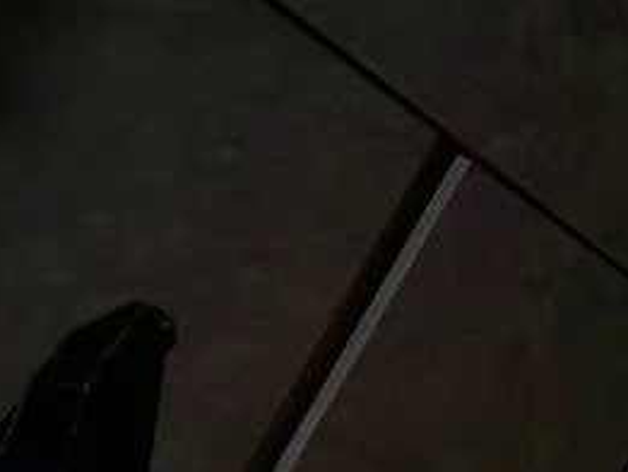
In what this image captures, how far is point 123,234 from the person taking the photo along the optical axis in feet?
0.971

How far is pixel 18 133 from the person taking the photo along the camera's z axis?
267 mm

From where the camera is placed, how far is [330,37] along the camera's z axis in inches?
11.84

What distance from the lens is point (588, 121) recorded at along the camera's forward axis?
371mm

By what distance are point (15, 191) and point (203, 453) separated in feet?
0.398

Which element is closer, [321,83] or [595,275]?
[321,83]

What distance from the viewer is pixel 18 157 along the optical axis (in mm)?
270

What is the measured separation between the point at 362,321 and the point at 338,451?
5.4cm

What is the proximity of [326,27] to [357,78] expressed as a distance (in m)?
0.022

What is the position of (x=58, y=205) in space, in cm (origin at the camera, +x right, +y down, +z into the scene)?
(-7.2, -0.9, 28.2)

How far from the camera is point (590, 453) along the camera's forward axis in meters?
0.471

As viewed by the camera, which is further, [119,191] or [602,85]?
[602,85]

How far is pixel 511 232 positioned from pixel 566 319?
0.063 metres

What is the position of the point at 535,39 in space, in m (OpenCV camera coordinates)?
(0.076, -0.068, 0.341)

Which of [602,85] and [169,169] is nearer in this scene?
[169,169]

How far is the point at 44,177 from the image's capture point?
0.276m

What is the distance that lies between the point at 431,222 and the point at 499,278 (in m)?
0.046

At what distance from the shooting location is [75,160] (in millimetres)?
279

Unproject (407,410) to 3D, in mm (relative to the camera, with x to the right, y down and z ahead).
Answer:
(36, 67, 383)

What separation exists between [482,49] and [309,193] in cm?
7.6

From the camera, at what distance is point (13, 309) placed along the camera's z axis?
0.287m
